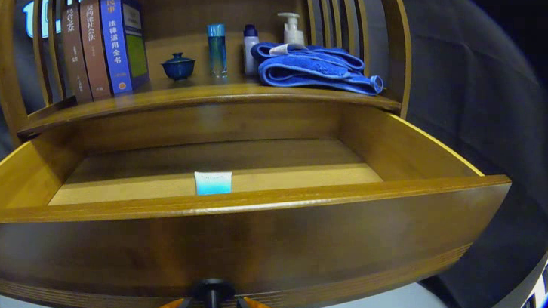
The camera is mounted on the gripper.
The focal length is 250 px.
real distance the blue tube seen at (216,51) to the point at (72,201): 17 inches
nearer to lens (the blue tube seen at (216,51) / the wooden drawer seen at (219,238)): the wooden drawer
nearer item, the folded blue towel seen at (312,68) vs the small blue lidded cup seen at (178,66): the folded blue towel
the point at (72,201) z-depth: 10 inches
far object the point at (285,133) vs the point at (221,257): the point at (285,133)
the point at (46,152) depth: 10 inches
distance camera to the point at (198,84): 15 inches
